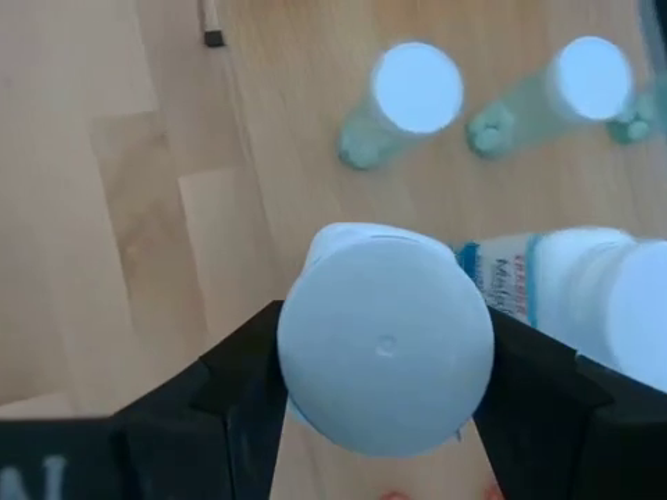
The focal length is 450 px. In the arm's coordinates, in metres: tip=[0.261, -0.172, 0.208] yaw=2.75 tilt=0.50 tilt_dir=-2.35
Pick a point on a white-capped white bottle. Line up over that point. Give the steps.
White-capped white bottle: at (382, 340)
Going straight down, the gripper lands at: (374, 326)
Gap right in the image ≈ -0.006 m
Gap up in the image ≈ 0.000 m
Image right, in the arm's axes = (cos(yaw), sin(yaw)) = (cos(2.75), sin(2.75)) = (-0.924, 0.382)
Image up, in the arm's axes = (-sin(yaw), cos(yaw)) = (-0.382, -0.924)
Move = gap right × image right + gap up × image up = -0.006 × (-0.924, 0.382) + 0.000 × (-0.382, -0.924) = (0.006, -0.002) m
Target = tip + move = (0.261, -0.172) + (0.006, -0.002) = (0.267, -0.174) m
Length of the move = √(0.006² + (-0.002)²) = 0.006 m
Lined up already (within 0.02 m)? 0.006 < 0.02, so yes
